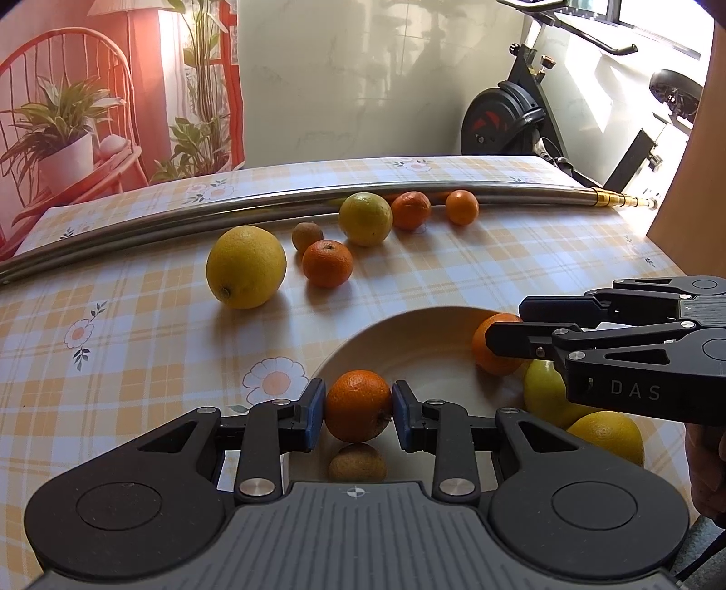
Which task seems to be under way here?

Fruit seems to be being picked up from or placed onto a plate using grippers.

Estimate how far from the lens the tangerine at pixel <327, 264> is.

0.243 m

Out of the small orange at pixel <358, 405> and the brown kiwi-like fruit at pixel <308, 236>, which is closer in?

the small orange

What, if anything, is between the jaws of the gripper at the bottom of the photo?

A round orange fruit is between its jaws.

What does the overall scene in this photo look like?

A table with a checked, flowered cloth holds a round plate and a scattering of round fruits, with black grippers in the foreground. Behind the table are a red chair with a potted plant, a pale wall and an exercise bike.

